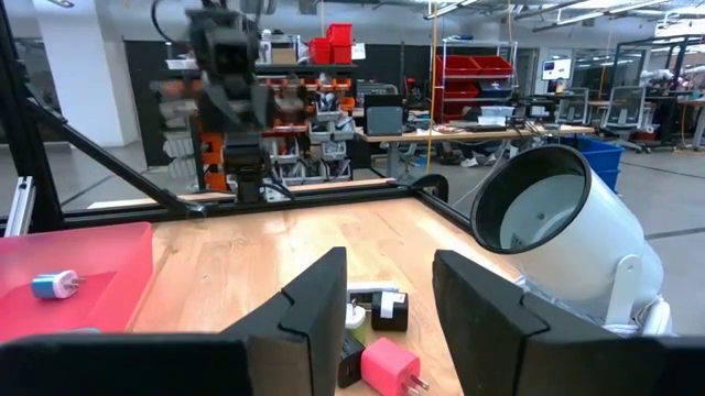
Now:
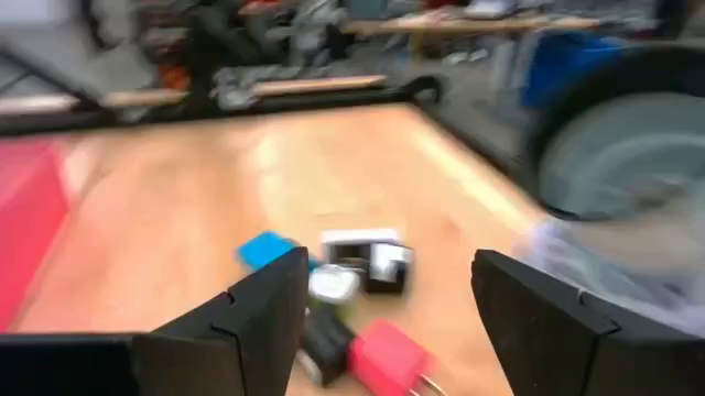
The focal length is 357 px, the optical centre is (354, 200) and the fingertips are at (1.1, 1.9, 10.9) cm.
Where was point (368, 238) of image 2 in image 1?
[376, 287]
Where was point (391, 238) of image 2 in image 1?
[393, 287]
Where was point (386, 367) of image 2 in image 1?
[386, 364]
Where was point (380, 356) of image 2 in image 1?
[382, 357]
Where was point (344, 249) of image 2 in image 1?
[357, 296]
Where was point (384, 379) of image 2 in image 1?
[384, 373]
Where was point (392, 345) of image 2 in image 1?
[392, 351]
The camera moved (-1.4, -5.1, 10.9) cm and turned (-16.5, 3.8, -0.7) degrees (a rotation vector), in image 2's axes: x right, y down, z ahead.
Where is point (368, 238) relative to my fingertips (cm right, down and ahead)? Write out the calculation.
Same point in image 1: (376, 287)
Lens distortion: small
Without the rotation = (376, 287) rotated by (16.5, -3.8, 0.7) degrees = (351, 183)
Shift in y = 183 − 238 = -55 px
Pixels from centre = 183 − 200 = -17 px
Depth = (focal length × move down − pixels from centre × move ahead) ÷ shift = (357 × (-5.1) − (-17) × 10.9) ÷ (-55) = (-1820.7 − (-185.3)) ÷ (-55) = -1635.4 ÷ (-55) = 29.7 cm
Right of the camera = (x − centre x) × depth ÷ focal length = (368 − 354) × 29.7 ÷ 357 = 1.2 cm
Down from the camera = (y − centre y) × depth ÷ focal length = (238 − 200) × 29.7 ÷ 357 = 3.2 cm
From the fingertips = (right, down, depth) − fingertips = (1.2, 3.2, 29.7) − (1.1, 1.9, 10.9) = (0.1, 1.3, 18.8) cm
Would closing now pinch that exact spot? no
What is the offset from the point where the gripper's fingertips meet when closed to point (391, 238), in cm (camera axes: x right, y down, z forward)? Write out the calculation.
Same point in image 1: (393, 287)
Lens distortion: small
Without the rotation = (393, 287) rotated by (16.5, -3.8, 0.7) degrees = (368, 183)
Shift in y = 183 − 238 = -55 px
Pixels from centre = 183 − 200 = -17 px
Depth = (focal length × move down − pixels from centre × move ahead) ÷ shift = (357 × (-5.1) − (-17) × 10.9) ÷ (-55) = (-1820.7 − (-185.3)) ÷ (-55) = -1635.4 ÷ (-55) = 29.7 cm
Right of the camera = (x − centre x) × depth ÷ focal length = (391 − 354) × 29.7 ÷ 357 = 3.1 cm
Down from the camera = (y − centre y) × depth ÷ focal length = (238 − 200) × 29.7 ÷ 357 = 3.2 cm
From the fingertips = (right, down, depth) − fingertips = (3.1, 3.2, 29.7) − (1.1, 1.9, 10.9) = (2.0, 1.3, 18.8) cm
Would closing now pinch that exact spot? no
